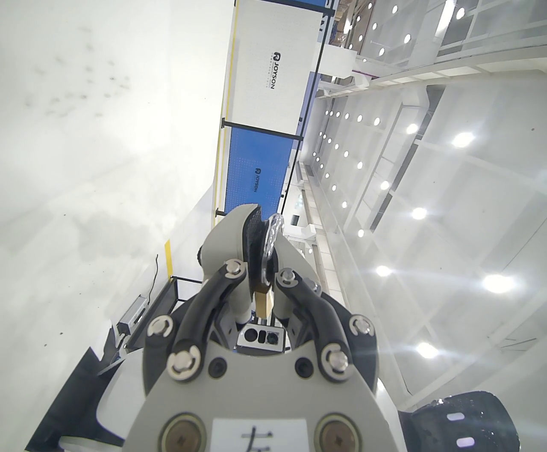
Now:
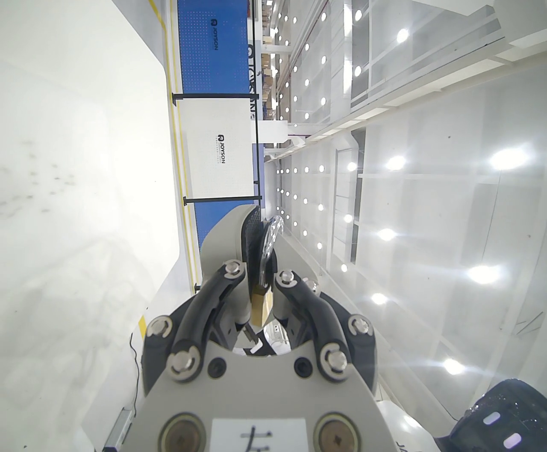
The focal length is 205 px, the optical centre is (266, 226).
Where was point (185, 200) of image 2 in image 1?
[223, 122]
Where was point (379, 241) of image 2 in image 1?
[408, 217]
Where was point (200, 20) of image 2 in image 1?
out of view
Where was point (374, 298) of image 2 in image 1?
[379, 270]
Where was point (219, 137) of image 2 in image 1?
[275, 55]
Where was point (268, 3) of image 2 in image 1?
out of view
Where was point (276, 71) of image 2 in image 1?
out of view
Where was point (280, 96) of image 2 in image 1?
[357, 18]
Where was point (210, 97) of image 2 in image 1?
[276, 1]
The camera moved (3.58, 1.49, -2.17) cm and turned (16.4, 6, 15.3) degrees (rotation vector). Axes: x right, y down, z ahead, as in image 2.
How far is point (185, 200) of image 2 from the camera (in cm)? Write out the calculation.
Same point in image 1: (223, 122)
Lens distortion: small
With the camera's turn undone = (223, 122) rotated by (-16.4, -6, -15.3) degrees = (188, 202)
Parallax in x = 188 - 185 = 3 px, too small to triangulate
Depth: about 305.0 cm
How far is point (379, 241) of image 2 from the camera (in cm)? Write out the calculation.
Same point in image 1: (408, 217)
Lens distortion: small
With the camera's turn undone = (408, 217) rotated by (-16.4, -6, -15.3) degrees = (380, 242)
Parallax in x = 380 - 379 = 1 px, too small to triangulate
Depth: about 685.1 cm
